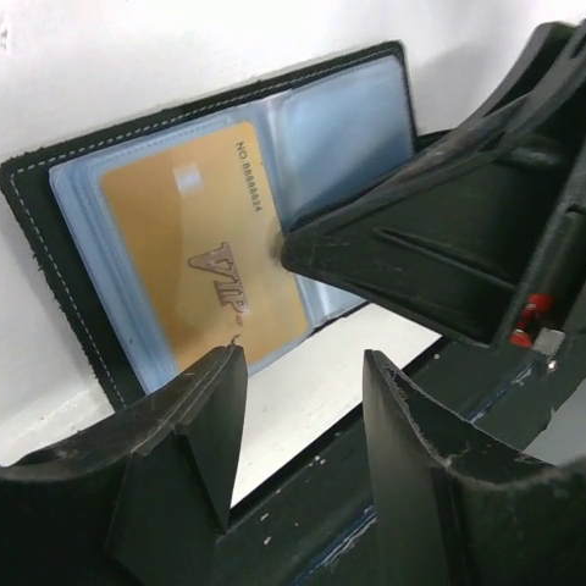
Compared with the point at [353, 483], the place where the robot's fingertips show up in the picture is higher.
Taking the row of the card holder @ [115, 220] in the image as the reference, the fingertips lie below it.
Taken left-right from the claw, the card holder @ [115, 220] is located 59 millimetres to the left.
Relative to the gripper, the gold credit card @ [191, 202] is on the left.
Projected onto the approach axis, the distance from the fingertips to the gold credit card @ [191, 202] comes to 54 millimetres.
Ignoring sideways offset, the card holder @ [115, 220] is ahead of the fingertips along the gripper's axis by 40 millimetres.
